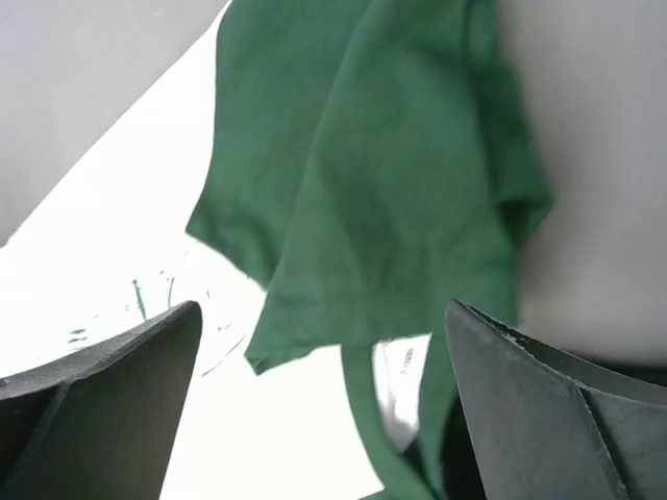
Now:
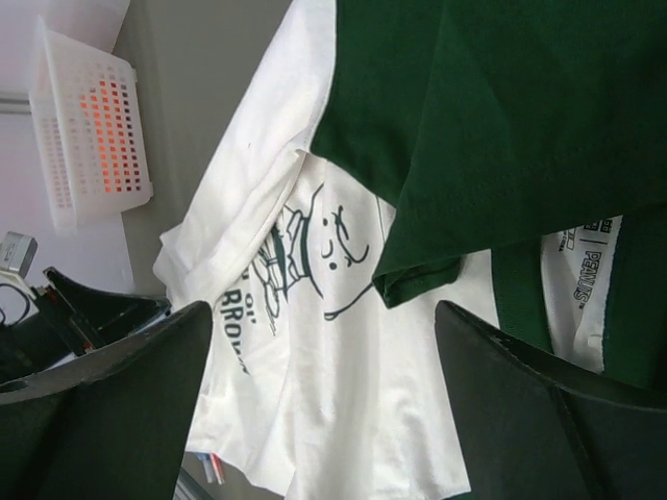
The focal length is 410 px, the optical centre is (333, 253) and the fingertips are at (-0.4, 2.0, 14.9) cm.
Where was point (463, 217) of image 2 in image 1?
[320, 320]
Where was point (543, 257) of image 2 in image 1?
[375, 354]
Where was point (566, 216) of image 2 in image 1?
[393, 331]
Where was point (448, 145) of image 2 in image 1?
[310, 261]
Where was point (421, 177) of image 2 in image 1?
[287, 282]
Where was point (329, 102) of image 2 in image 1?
[204, 190]
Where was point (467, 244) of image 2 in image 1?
[323, 341]
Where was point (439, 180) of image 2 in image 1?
[302, 287]
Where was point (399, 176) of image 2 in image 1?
[267, 267]
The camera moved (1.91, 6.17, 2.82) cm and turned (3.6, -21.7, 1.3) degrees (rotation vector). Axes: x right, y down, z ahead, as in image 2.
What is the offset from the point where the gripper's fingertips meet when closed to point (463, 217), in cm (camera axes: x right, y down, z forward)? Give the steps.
Match in image 1: (320, 320)
Lens distortion: small
With the camera's turn undone = (320, 320) rotated by (-3.6, 21.7, -1.3) degrees = (484, 351)
Parallax in y = 351 - 217 = 134 px
Pixels from centre = 351 - 253 = 98 px
Depth = (focal length * move down - pixels from centre * move ahead) / parallax = (410 * 6.17 - 98 * 2.82) / 134 = (2529.7 - 276.36) / 134 = 2253.34 / 134 = 16.8 cm
Right of the camera = (x - centre x) * depth / focal length = (463 - 333) * 16.8 / 410 = 5.3 cm
Down from the camera = (y - centre y) * depth / focal length = (217 - 253) * 16.8 / 410 = -1.5 cm
Offset = (right, down, depth) - fingertips = (5.3, -1.5, 16.8) - (-0.4, 2.0, 14.9) = (5.7, -3.5, 1.9) cm
Is that point where the fingertips would close? no
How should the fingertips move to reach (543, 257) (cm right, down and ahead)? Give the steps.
Match in image 1: (375, 354)
Lens distortion: small
With the camera's turn undone = (375, 354) rotated by (-3.6, 21.7, -1.3) degrees = (553, 394)
Parallax in y = 394 - 257 = 137 px
Pixels from centre = 394 - 253 = 141 px
Depth = (focal length * move down - pixels from centre * move ahead) / parallax = (410 * 6.17 - 141 * 2.82) / 137 = (2529.7 - 397.62) / 137 = 2132.08 / 137 = 15.6 cm
Right of the camera = (x - centre x) * depth / focal length = (543 - 333) * 15.6 / 410 = 8.0 cm
Down from the camera = (y - centre y) * depth / focal length = (257 - 253) * 15.6 / 410 = 0.2 cm
Offset = (right, down, depth) - fingertips = (8.0, 0.2, 15.6) - (-0.4, 2.0, 14.9) = (8.4, -1.8, 0.7) cm
Is that point where the fingertips would close? no
